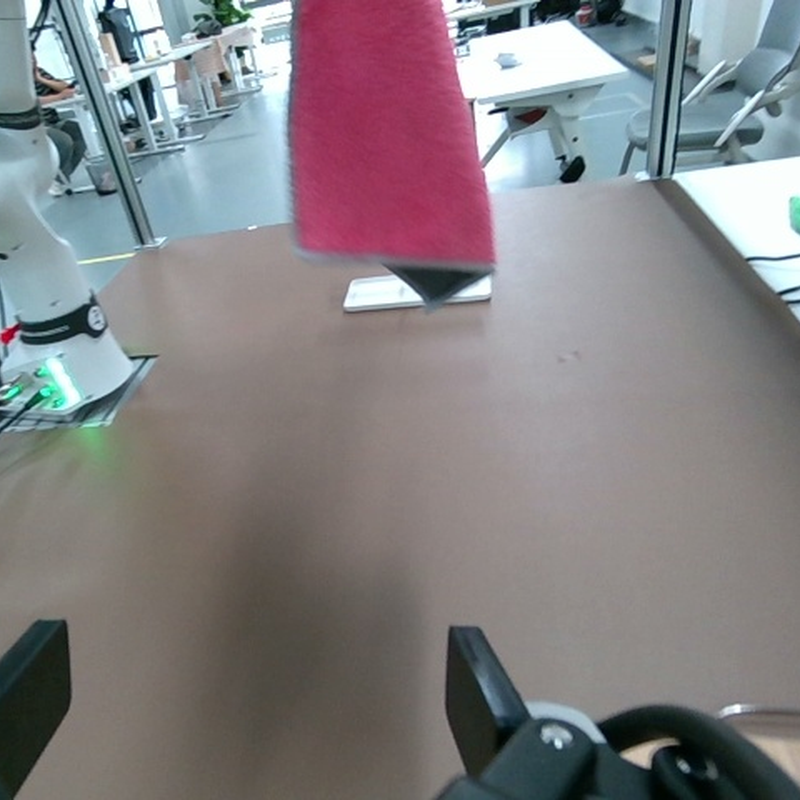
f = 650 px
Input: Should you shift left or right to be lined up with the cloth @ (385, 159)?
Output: I'm going with right.
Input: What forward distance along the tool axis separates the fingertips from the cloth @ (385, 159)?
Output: Roughly 6.9 cm ahead of the tips.
